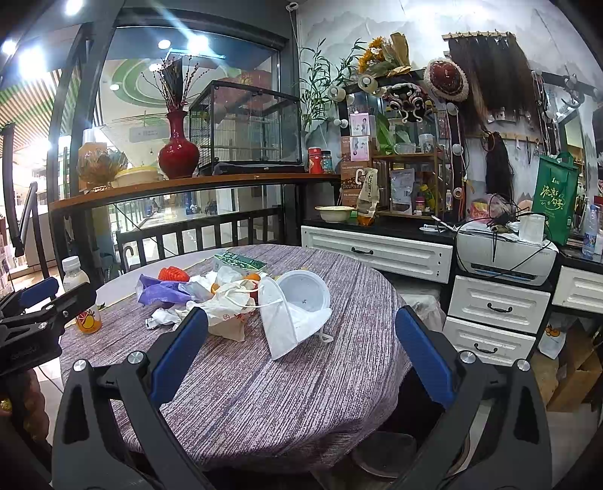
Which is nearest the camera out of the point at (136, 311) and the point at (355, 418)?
the point at (355, 418)
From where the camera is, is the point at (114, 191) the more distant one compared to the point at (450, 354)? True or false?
true
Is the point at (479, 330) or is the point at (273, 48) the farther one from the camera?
the point at (273, 48)
